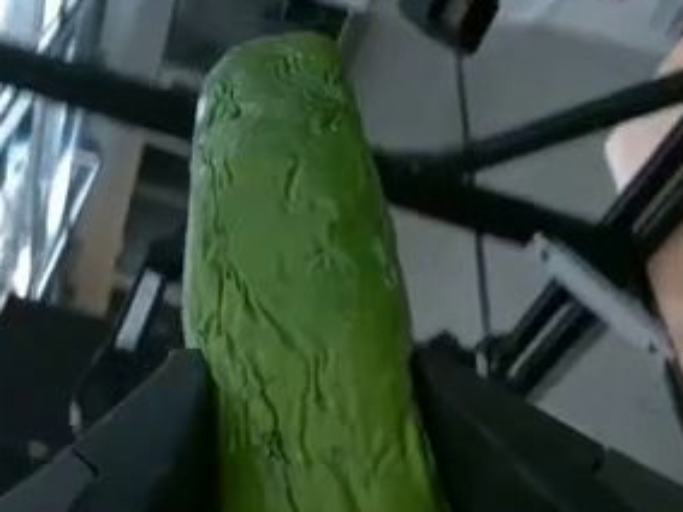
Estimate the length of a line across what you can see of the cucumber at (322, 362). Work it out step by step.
Actual size ≈ 2.5 cm
Edges: (212, 383), (410, 347)
Size in pixels = sqrt((410 - 212)^2 + (383 - 347)^2) = 201 px
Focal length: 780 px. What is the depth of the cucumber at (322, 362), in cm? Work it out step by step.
Depth = focal length * actual size / size in pixels = 780 * 2.5 / 201 = 9.7 cm
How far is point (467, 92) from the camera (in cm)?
389.8
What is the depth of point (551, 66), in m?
3.03
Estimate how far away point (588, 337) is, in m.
0.77
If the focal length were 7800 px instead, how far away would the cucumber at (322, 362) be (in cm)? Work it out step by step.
Depth = focal length * actual size / size in pixels = 7800 * 2.5 / 201 = 97.0 cm
